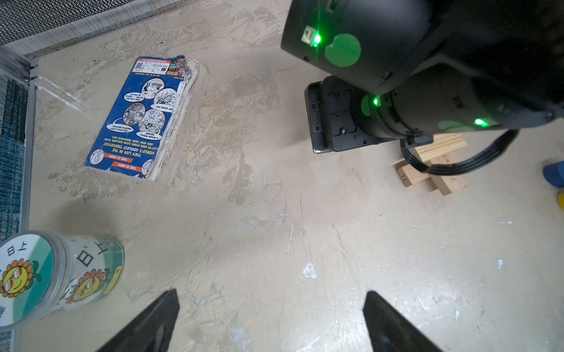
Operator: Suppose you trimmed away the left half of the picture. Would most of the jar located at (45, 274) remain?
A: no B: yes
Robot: A
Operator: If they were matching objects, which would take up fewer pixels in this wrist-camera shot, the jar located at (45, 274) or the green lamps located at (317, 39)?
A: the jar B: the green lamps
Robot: A
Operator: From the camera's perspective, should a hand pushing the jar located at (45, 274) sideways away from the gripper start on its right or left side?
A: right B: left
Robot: A
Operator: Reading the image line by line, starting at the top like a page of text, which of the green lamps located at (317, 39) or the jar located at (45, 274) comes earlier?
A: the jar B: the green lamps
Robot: B
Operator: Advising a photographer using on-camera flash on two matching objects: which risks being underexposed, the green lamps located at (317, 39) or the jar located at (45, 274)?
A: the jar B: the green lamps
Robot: A
